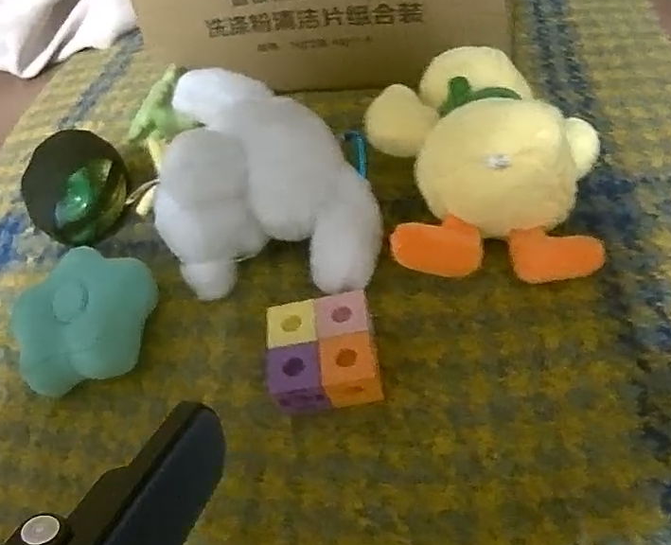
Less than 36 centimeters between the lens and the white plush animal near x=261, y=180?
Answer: yep
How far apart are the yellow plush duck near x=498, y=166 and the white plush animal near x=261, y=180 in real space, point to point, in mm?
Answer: 97 millimeters
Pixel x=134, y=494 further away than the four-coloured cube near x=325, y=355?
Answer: nope
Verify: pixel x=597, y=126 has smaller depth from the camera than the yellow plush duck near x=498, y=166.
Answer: nope
